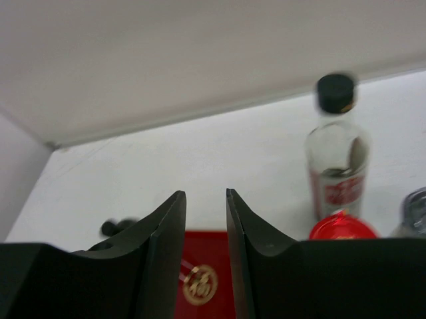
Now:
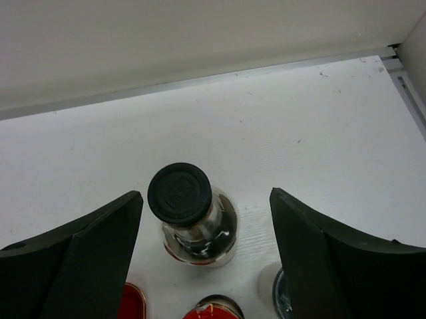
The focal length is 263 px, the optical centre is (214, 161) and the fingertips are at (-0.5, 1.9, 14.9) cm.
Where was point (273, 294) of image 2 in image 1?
[401, 224]
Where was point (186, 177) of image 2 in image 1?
[342, 77]
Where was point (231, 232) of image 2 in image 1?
[363, 154]
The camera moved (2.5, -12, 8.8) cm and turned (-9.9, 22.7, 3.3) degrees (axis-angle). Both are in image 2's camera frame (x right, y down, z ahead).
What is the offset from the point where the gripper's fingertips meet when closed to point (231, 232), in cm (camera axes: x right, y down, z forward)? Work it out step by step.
Same point in image 1: (363, 154)
Lens distortion: small
Corrected for the turn = (363, 154) rotated by (9.9, -22.7, -3.3) degrees = (245, 106)
Disparity in y = 106 - 232 = -126 px
Pixels from centre = 106 - 161 = -55 px
Depth = (focal length · move down - pixels from centre · move ahead) / disparity = (263 · (-12) - (-55) · 8.8) / (-126) = (-3156 - (-484)) / (-126) = -2672 / (-126) = 21.2 cm
Right of the camera = (x - centre x) · depth / focal length = (231 - 214) · 21.2 / 263 = 1.4 cm
Down from the camera = (y - centre y) · depth / focal length = (232 - 161) · 21.2 / 263 = 5.7 cm
From the fingertips = (right, down, depth) - fingertips = (1.4, 5.7, 21.2) - (-0.5, 1.9, 14.9) = (1.9, 3.8, 6.3) cm
Between the fingers? no
